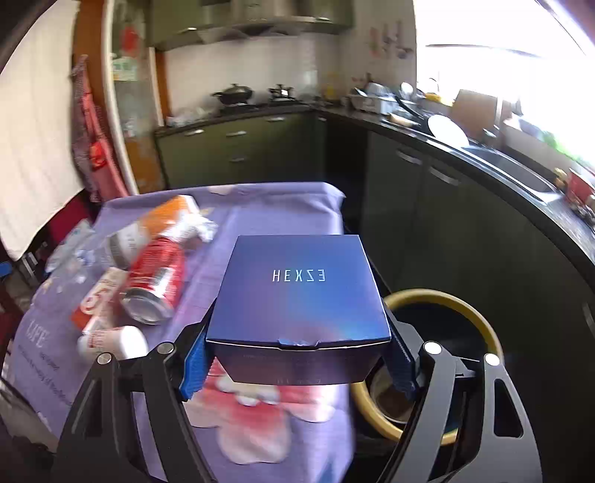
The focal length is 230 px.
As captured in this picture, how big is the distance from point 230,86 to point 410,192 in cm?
198.6

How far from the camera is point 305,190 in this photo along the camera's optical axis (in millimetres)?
445

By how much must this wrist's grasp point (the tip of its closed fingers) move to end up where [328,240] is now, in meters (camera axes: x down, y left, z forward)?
(-0.039, -0.019, 0.003)

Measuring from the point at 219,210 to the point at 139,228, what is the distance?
0.563ft

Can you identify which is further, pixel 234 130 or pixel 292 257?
pixel 234 130

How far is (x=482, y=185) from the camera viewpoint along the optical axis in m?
0.427

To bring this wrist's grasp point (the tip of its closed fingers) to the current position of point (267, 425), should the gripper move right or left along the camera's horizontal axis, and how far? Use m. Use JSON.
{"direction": "left", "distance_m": 0.025}

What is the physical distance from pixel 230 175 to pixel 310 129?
781mm

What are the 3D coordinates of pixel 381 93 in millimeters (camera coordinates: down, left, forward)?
(-1004, -576, 1194)

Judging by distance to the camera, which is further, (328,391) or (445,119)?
(445,119)

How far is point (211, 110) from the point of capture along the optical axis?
6.084ft

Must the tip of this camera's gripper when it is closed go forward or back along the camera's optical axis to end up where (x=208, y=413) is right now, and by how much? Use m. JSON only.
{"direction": "forward", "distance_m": 0.027}

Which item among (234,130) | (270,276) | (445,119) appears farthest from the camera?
(234,130)

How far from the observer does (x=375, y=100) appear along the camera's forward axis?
3.834 feet

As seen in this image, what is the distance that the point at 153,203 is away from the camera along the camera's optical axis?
1.609 ft

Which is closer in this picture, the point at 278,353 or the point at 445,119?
the point at 278,353

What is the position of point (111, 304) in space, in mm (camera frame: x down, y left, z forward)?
(79, 242, 222)

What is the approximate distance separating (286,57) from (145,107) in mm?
1405

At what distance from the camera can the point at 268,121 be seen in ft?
5.331

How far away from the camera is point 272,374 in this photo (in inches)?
3.91

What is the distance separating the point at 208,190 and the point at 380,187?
2.591ft

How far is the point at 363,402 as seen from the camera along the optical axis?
0.648 feet

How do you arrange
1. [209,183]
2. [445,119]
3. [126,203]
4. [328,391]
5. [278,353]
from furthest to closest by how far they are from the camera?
[209,183] > [445,119] > [126,203] > [328,391] > [278,353]

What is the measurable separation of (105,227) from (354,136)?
3.871 feet

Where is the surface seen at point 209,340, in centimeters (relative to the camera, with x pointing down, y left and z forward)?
(3.8, 3.4, 8.1)

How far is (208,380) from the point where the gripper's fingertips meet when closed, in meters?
0.140

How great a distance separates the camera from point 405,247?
87.2 cm
